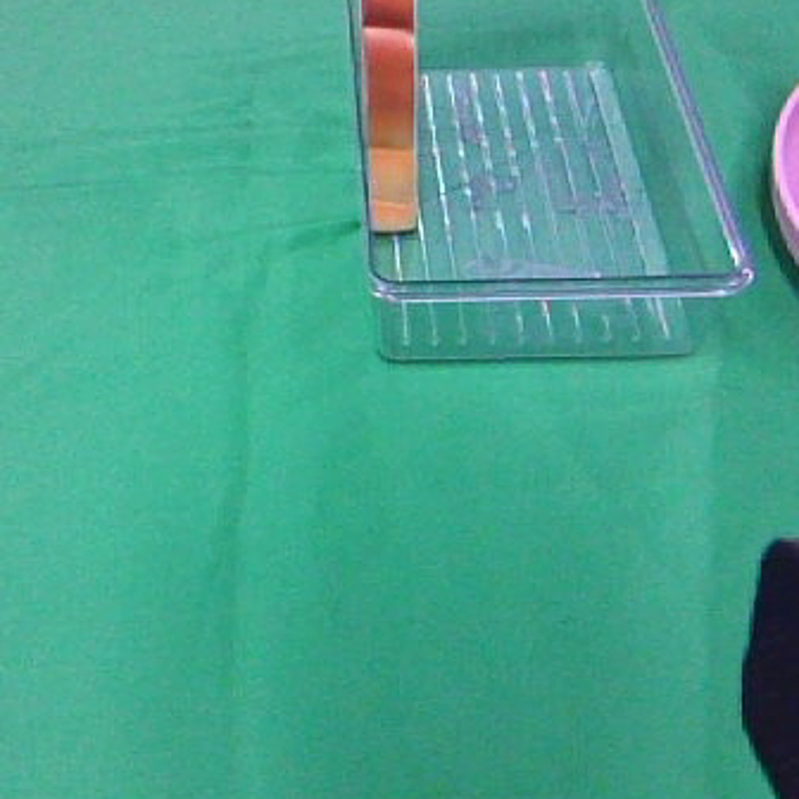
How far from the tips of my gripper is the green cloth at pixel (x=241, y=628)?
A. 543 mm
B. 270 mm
B. 270 mm
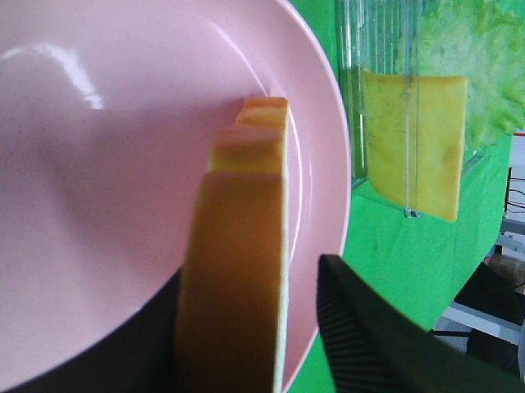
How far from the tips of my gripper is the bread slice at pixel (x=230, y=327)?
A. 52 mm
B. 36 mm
A. 52 mm
